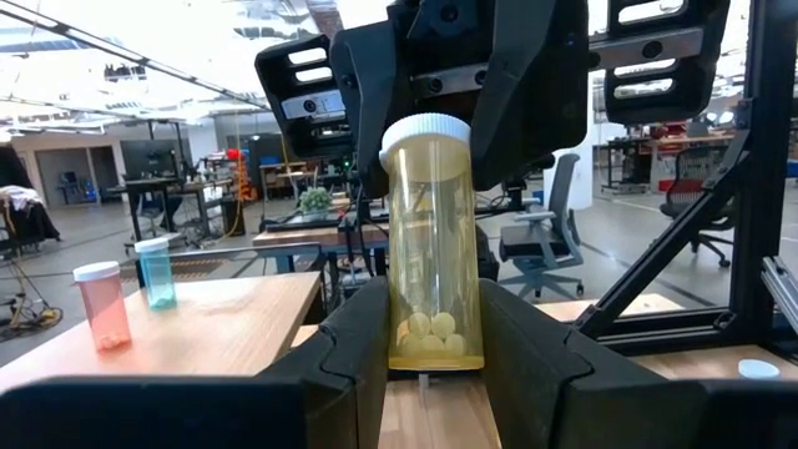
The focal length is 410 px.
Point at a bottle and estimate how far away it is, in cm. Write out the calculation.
Pixel: (425, 155)
Edge pixels: (424, 113), (436, 369)
Span in the image = sqrt((436 - 424)^2 + (369 - 113)^2) = 256 px
Actual span: about 6.9 cm
Distance from the camera = focal length * actual span / span in the image = 410 * 6.9 / 256 = 11.1 cm
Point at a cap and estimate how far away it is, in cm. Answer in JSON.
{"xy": [101, 270], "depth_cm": 27.8}
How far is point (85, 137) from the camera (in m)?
4.945
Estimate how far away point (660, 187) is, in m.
5.318
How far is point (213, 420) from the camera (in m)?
0.035
